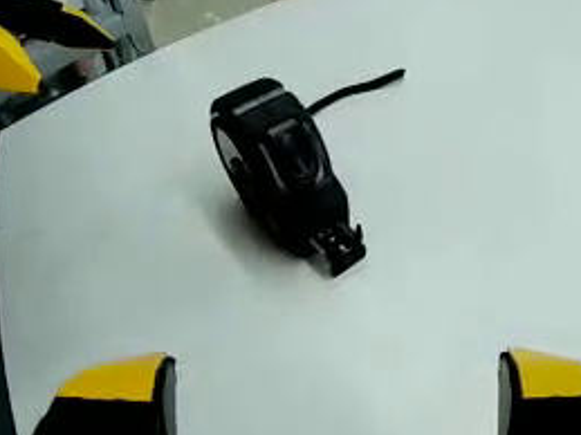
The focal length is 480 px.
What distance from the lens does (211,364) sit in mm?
234

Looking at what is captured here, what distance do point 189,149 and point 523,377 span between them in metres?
0.344

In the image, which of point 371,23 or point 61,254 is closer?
point 61,254

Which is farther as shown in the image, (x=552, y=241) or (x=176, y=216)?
(x=176, y=216)

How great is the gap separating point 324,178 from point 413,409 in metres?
0.123

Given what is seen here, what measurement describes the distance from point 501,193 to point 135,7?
957 mm

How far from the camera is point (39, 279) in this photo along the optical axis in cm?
30.9

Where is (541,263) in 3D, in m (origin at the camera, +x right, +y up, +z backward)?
(0.131, -0.029, -0.226)

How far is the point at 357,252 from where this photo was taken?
25.5 centimetres

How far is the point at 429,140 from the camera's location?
328mm

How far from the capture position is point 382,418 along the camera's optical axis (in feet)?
0.631

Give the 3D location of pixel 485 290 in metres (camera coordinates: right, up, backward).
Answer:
(0.098, -0.040, -0.226)

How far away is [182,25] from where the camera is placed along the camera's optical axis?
10.014 feet

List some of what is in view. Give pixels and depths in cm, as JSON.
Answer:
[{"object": "tape measure", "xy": [279, 155], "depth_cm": 23.8}]

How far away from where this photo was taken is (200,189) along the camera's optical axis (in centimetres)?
34.5

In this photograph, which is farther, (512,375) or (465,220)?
(465,220)

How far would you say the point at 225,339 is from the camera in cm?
24.3

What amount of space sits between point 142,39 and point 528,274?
1.004 metres
